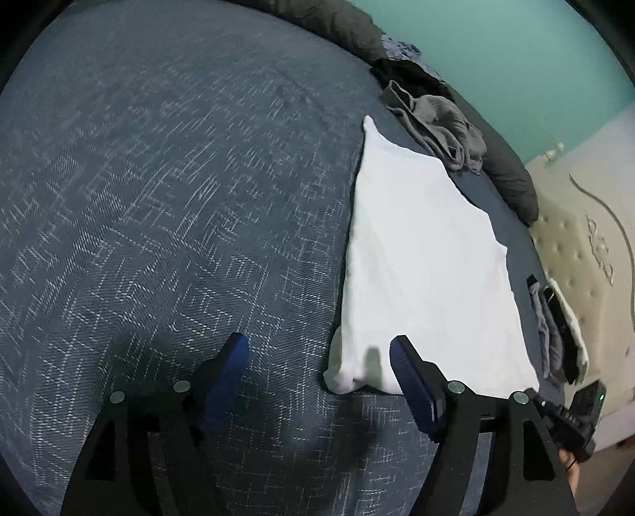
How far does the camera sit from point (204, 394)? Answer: 6.3 cm
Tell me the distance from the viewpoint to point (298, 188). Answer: 18.3 cm
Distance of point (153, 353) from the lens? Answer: 8.7 cm
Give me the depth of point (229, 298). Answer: 12.2 cm
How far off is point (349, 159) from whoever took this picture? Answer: 24.2 cm
